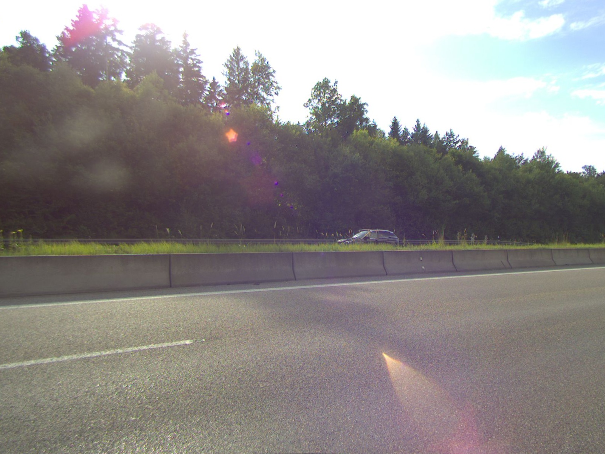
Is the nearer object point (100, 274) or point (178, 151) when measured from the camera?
point (100, 274)

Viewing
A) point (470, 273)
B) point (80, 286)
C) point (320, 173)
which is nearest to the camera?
point (80, 286)

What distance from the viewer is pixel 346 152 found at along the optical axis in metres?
37.5

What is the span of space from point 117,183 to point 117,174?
650 millimetres

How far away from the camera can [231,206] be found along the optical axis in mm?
32820

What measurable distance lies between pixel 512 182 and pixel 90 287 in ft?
180

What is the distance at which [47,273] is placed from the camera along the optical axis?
825cm

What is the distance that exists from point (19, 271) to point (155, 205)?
88.1ft

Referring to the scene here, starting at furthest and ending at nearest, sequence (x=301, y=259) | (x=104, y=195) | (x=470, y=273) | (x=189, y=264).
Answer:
1. (x=104, y=195)
2. (x=470, y=273)
3. (x=301, y=259)
4. (x=189, y=264)

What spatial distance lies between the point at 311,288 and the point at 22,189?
84.7 ft

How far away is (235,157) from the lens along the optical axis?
34.9 m

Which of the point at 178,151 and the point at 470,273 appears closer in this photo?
the point at 470,273

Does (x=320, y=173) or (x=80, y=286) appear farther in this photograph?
(x=320, y=173)

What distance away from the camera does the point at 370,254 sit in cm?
1267

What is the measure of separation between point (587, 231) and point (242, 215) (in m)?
60.5

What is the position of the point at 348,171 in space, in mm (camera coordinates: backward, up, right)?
(-36447, 5205, 4466)

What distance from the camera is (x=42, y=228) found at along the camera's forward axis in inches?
1009

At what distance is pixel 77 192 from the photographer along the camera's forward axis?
28110 millimetres

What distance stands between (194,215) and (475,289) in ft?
85.4

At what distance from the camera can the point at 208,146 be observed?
3338 centimetres

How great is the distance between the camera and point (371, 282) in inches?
408

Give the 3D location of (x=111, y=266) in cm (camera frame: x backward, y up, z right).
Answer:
(-889, -89, -452)

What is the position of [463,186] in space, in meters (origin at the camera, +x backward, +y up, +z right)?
(-46.27, 4.90, 20.06)
